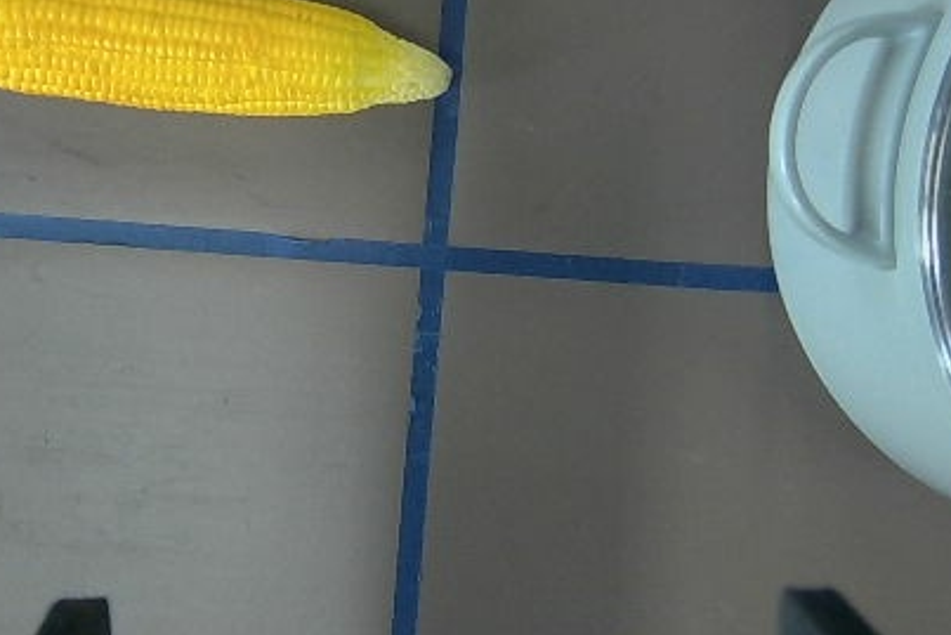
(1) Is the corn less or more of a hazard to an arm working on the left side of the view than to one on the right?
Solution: More.
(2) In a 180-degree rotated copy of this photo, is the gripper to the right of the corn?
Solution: No.
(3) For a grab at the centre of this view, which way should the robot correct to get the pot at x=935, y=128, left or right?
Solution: Right.
